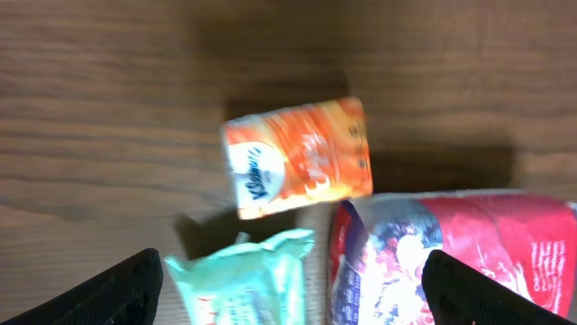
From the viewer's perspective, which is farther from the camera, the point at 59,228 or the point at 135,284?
the point at 59,228

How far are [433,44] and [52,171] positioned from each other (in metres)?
0.230

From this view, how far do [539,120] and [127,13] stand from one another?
25.5 centimetres

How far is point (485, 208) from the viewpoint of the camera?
0.462ft

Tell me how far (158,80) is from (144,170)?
0.051 metres

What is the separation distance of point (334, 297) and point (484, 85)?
15.6 centimetres

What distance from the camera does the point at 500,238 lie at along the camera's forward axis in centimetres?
13.2

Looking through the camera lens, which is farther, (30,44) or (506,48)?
(506,48)

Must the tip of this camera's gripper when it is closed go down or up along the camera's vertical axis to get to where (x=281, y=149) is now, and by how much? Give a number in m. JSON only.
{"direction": "up", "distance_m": 0.040}

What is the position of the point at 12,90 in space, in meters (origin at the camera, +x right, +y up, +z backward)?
(-0.147, 0.038, -0.153)

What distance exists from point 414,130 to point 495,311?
0.132 m

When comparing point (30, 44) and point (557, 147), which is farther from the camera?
point (557, 147)

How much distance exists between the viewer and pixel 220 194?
174 millimetres

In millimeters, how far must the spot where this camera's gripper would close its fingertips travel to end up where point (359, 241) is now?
52

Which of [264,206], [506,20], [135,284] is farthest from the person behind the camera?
[506,20]

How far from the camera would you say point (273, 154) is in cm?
14.4

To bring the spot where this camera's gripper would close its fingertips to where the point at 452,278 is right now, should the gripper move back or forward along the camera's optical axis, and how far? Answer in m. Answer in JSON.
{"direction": "back", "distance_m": 0.017}

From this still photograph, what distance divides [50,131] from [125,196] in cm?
5.2

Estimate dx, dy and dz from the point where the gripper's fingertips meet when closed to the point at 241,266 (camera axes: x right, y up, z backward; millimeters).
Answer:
(-25, -20, -58)

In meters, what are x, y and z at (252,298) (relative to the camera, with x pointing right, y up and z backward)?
(-0.019, -0.068, -0.148)

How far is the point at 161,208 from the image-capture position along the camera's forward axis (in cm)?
17.1

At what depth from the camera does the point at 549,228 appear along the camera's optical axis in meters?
0.137

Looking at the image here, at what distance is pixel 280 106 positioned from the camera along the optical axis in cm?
16.9

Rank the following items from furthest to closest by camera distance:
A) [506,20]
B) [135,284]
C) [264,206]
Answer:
[506,20]
[264,206]
[135,284]

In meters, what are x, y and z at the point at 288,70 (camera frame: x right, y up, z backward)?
(-0.001, 0.052, -0.166)

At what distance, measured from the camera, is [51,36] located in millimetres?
151

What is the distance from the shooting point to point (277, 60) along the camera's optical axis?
6.50 inches
